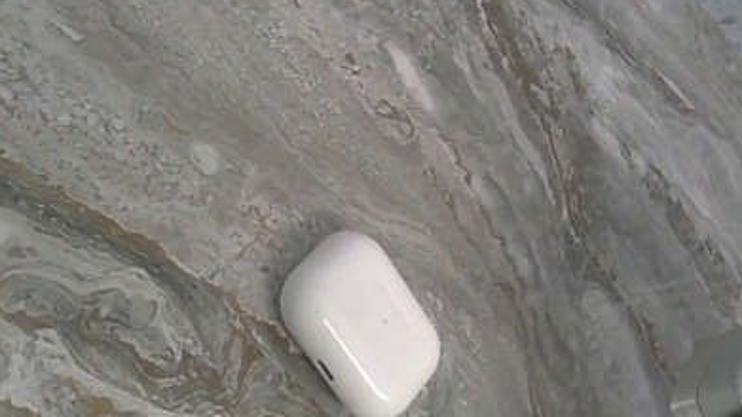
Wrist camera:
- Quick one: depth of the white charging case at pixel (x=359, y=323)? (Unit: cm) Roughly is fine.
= 24
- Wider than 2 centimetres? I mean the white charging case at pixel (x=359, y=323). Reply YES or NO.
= YES
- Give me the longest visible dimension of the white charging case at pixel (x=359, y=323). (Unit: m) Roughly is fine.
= 0.06
